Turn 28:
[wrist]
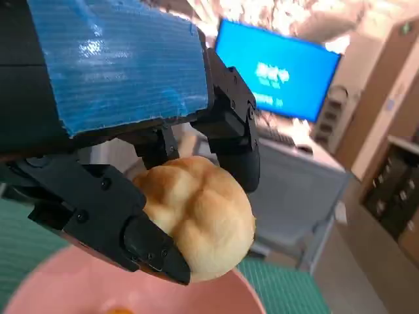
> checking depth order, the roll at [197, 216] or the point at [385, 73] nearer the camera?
roll at [197, 216]
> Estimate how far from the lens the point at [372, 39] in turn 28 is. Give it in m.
3.92
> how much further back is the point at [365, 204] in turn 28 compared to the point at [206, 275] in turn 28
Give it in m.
2.94
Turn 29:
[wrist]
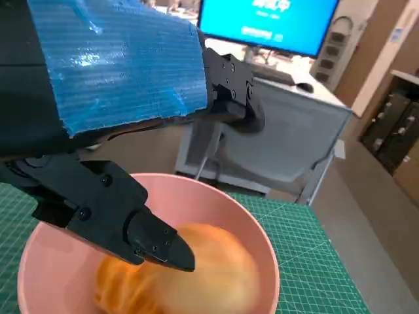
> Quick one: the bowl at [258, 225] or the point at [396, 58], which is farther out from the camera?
point at [396, 58]
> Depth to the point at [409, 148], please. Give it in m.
2.35
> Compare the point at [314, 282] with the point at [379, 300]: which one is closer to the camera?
point at [314, 282]
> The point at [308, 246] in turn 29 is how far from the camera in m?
0.39
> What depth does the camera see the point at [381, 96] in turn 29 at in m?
2.91
